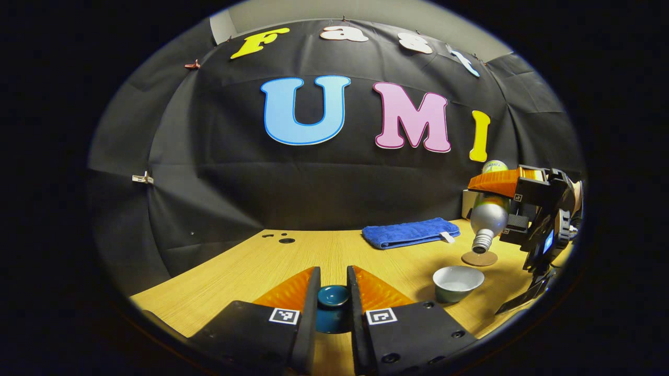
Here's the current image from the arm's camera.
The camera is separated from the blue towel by 473 millimeters.
